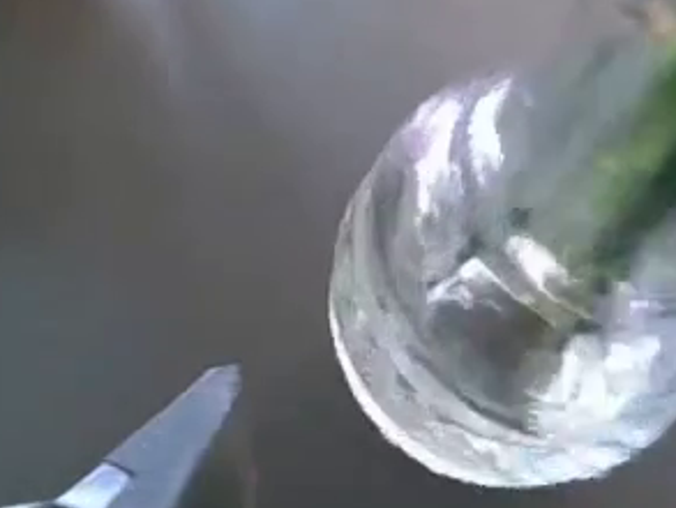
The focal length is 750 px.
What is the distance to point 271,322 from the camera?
0.18m

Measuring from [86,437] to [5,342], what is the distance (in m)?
0.03

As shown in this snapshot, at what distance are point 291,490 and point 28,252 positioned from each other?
8.0 cm

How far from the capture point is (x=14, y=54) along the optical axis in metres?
0.21

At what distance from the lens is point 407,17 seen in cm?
23.1

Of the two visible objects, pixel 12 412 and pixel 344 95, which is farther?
pixel 344 95

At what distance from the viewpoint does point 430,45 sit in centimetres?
22.7

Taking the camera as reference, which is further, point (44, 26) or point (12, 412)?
point (44, 26)

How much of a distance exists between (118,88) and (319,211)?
0.06 m

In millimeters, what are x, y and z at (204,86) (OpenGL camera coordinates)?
(-34, 44, -211)

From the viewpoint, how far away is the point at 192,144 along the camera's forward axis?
0.665 feet

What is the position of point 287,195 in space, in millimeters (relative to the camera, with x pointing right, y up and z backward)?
(-12, 15, -199)

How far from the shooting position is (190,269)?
187 mm

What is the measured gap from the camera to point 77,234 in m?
0.19

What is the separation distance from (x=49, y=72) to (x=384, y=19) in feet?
0.30

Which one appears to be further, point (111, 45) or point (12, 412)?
point (111, 45)

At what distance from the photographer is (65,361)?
0.17 metres
